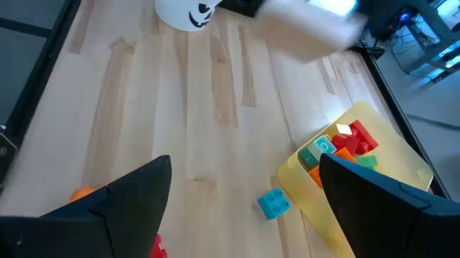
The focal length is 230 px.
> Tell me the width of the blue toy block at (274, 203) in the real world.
0.035 m
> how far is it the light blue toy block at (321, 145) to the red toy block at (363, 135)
0.138 m
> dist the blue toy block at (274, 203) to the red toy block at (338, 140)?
0.172 m
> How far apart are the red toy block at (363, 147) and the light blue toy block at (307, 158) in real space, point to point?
0.140 m
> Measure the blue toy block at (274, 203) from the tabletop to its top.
0.023 m
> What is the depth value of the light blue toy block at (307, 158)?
0.394 m
